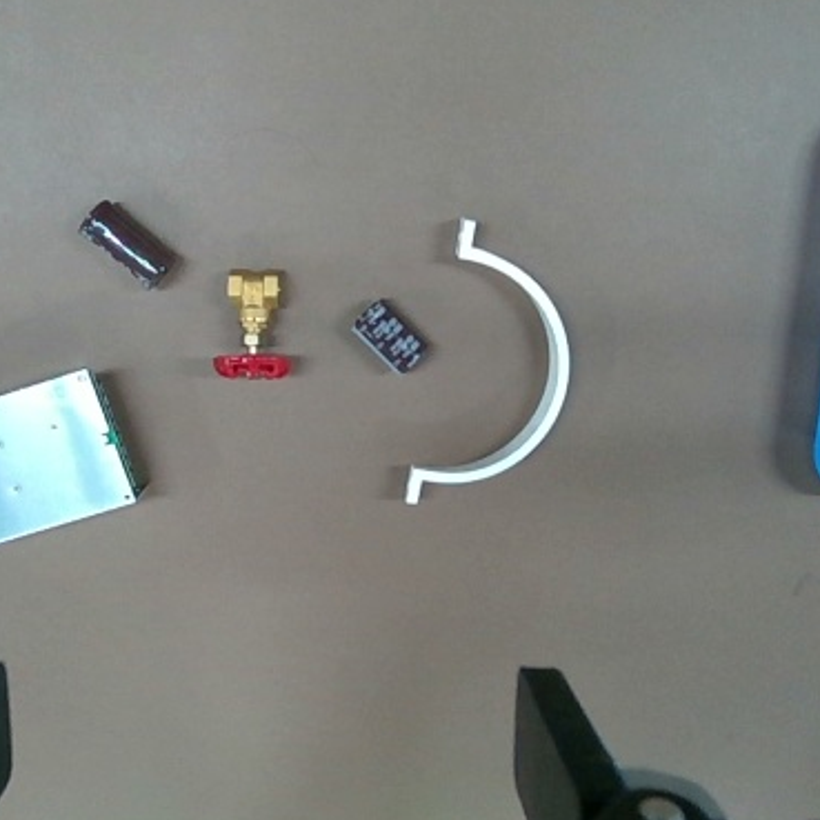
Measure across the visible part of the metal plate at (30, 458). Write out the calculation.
Real span ≈ 9.7 cm
Edges: (7, 393), (50, 526)
Apparent span = √((50 - 7)² + (526 - 393)²) = 140 px
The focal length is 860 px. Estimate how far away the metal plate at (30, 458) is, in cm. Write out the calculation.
Distance = focal length × real span / apparent span = 860 × 9.7 / 140 = 59.6 cm
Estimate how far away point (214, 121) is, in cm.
58.1
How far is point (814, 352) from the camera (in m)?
0.596
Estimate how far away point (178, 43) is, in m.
0.572
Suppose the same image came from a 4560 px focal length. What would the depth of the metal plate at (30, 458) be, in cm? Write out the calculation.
Distance = focal length × real span / apparent span = 4560 × 9.7 / 140 = 315.9 cm
